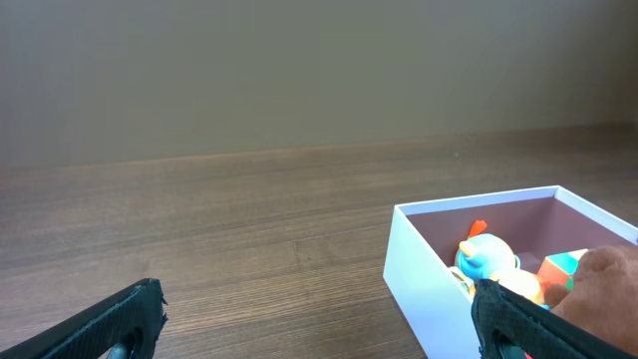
> Need depth of pixel (x=549, y=112) from the camera.
about 74.9 centimetres
> Identify whichever of pixel (x=41, y=200) and pixel (x=565, y=173) lies farther from the camera.
pixel (x=565, y=173)
> I'd like the distance from the camera to pixel (x=199, y=250).
about 36.6 centimetres
> what is distance of pixel (x=266, y=278) to the camera
about 33.2 centimetres
> How far away from the viewer does pixel (x=504, y=38) sit?
about 63.0 centimetres
> What's the length of the vector from pixel (x=266, y=278) to pixel (x=500, y=101)?
about 64.2 centimetres
> Please tell me the depth of pixel (x=500, y=101) as seen from the camera.
about 70.1 centimetres
